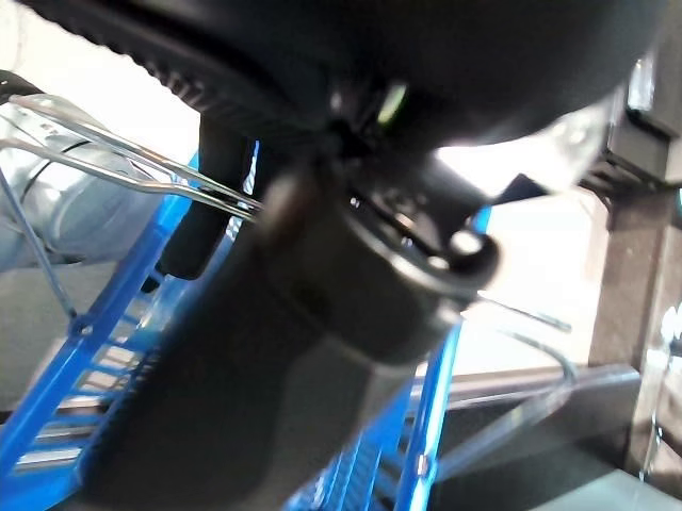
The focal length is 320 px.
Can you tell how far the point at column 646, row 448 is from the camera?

The camera is 95.0 cm from the point at column 646, row 448.

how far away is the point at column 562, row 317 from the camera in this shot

I'd estimate 92.0 cm.

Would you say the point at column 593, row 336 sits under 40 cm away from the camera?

No

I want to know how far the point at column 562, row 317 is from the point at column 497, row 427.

That's roughly 46.9 cm.

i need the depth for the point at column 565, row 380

74.0 cm.

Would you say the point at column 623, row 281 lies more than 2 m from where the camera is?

No

